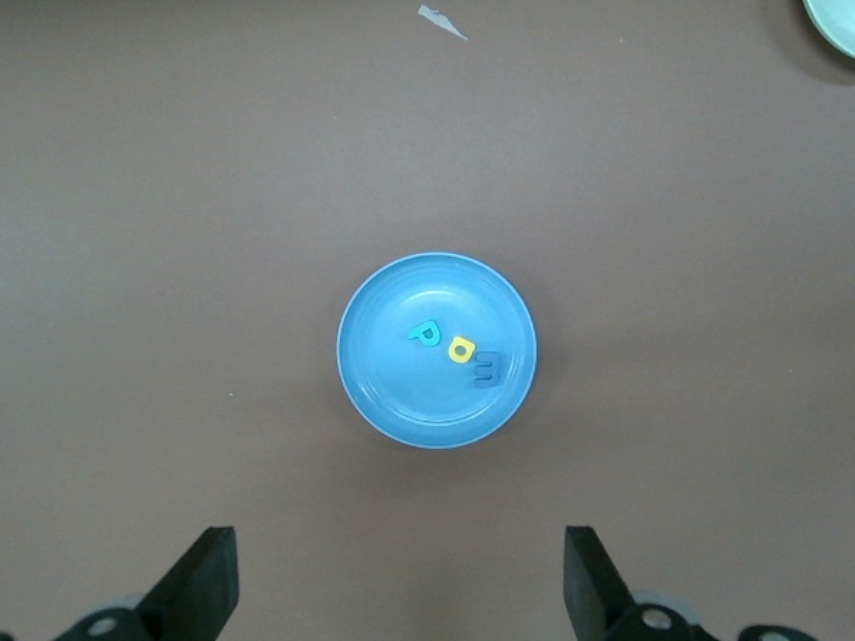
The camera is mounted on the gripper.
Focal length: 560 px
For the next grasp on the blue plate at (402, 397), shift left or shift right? left
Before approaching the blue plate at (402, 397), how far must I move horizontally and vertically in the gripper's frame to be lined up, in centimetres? left 2.7, down 4.5
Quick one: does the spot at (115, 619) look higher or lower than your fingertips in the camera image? lower
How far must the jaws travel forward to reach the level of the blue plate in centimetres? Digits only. 40.7
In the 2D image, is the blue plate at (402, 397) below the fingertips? no
